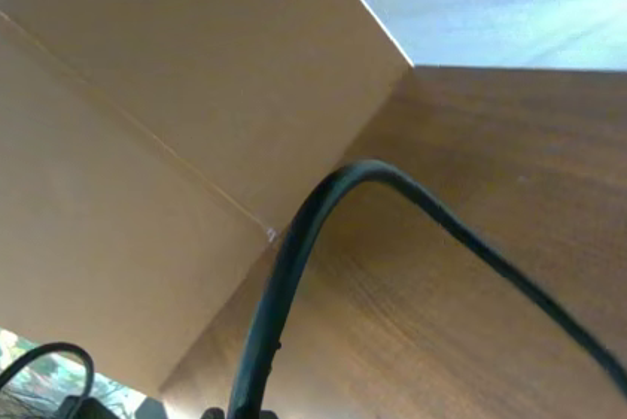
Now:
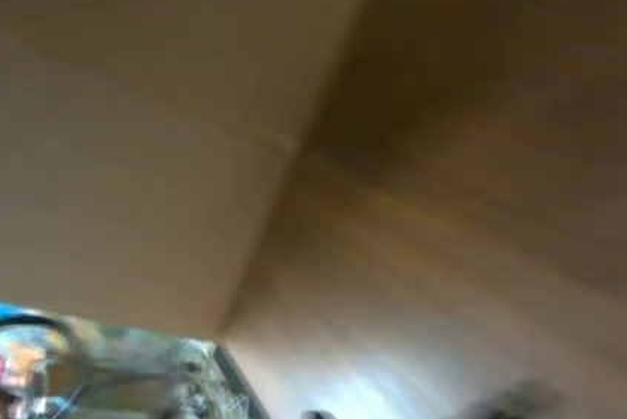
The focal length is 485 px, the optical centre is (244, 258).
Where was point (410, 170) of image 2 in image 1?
[372, 287]
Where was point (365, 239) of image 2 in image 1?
[320, 337]
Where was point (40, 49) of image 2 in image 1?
[80, 97]
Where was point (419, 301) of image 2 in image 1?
[356, 404]
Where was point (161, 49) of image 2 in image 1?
[184, 126]
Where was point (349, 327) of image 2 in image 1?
[288, 413]
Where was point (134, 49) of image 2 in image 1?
[161, 120]
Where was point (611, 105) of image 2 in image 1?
[539, 279]
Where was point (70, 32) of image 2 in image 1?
[111, 90]
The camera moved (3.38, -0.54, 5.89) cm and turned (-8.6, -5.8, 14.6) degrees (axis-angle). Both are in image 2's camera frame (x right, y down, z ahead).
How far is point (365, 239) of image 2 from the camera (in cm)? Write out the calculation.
Match in image 1: (320, 337)
Lens distortion: small
Corrected for the turn = (320, 337) rotated by (8.6, 5.8, -14.6) degrees = (378, 237)
Disparity in x = 378 - 365 = 13 px
Pixels from centre = 378 - 244 = 134 px
Depth = (focal length * move right - pixels from centre * move ahead) / disparity = (485 * 3.38 - 134 * 5.89) / 13 = (1639.3 - 789.26) / 13 = 850.04 / 13 = 65.4 cm
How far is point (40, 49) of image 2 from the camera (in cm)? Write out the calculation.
Match in image 1: (80, 97)
Lens distortion: small
Corrected for the turn = (80, 97) rotated by (8.6, 5.8, -14.6) degrees = (80, 62)
Disparity in x = 80 - 40 = 40 px
Pixels from centre = 80 - 244 = -164 px
Depth = (focal length * move right - pixels from centre * move ahead) / disparity = (485 * 3.38 - (-164) * 5.89) / 40 = (1639.3 - (-965.96)) / 40 = 2605.26 / 40 = 65.1 cm
